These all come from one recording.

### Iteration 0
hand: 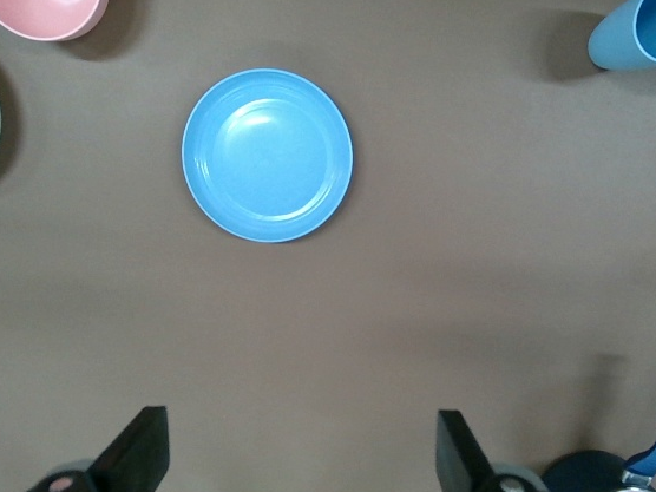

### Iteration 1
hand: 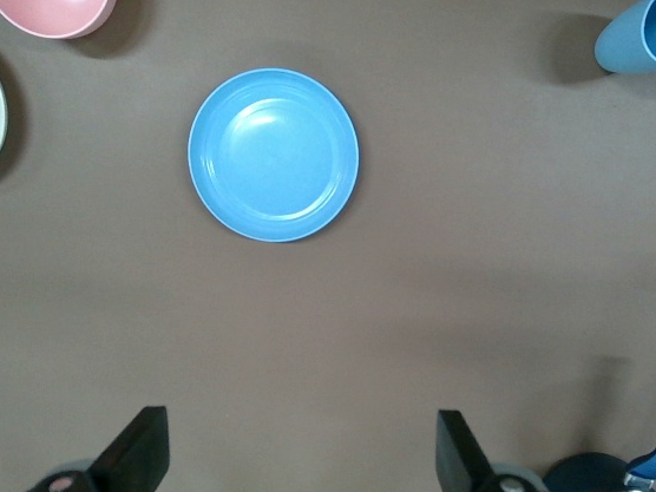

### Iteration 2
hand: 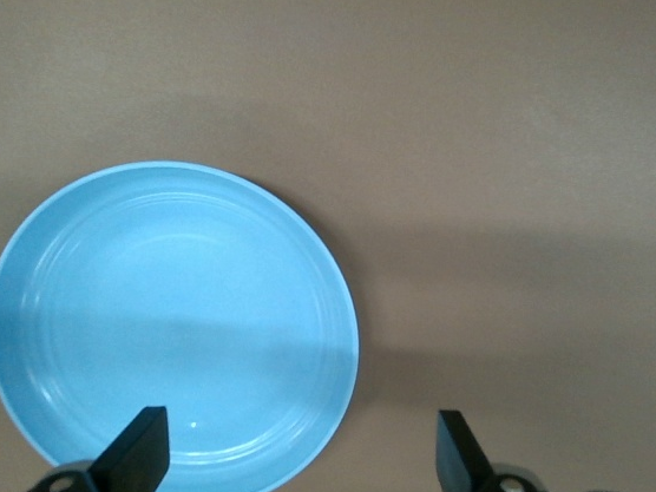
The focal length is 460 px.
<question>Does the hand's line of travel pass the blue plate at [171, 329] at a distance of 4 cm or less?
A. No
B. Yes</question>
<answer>A</answer>
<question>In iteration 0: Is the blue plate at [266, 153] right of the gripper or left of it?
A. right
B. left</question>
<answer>B</answer>
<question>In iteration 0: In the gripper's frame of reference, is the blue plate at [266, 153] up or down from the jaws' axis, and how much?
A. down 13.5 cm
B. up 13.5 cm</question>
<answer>B</answer>
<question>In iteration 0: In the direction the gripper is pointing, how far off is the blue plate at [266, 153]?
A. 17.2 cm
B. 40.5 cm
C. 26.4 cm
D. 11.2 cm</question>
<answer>B</answer>
